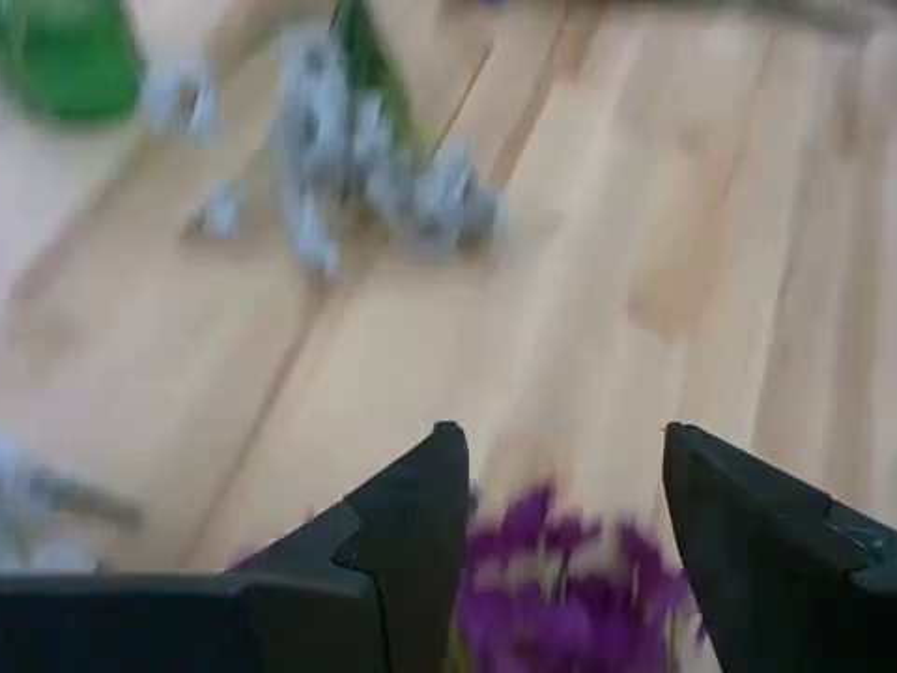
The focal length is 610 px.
- How much should the hand move in the plane at right angles to the fingers to point right at the green vase? Report lengths in inches.
= left 8.3, up 3.4
- After a 20 inches push forward along its pointing axis, is the end effector still shy of the green vase?
= no
